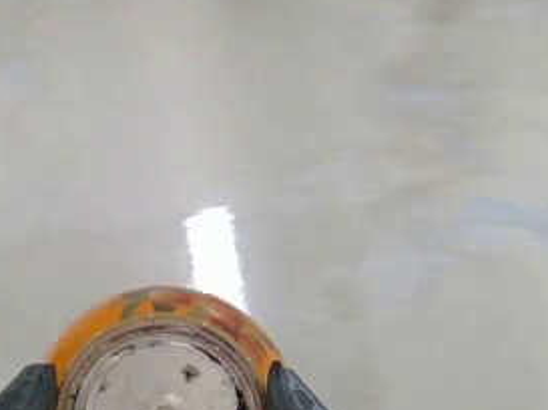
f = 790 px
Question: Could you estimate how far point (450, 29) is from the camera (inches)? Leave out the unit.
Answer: 19.0

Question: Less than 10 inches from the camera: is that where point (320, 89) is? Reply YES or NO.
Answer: NO

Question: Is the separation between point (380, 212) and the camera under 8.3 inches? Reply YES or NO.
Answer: NO

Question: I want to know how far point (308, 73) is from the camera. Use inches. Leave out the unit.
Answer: 18.0

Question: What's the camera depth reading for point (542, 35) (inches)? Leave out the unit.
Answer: 19.2

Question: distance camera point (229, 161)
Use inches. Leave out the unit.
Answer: 16.9

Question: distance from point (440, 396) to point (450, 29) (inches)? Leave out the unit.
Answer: 8.4

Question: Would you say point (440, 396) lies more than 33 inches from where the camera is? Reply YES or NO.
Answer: NO

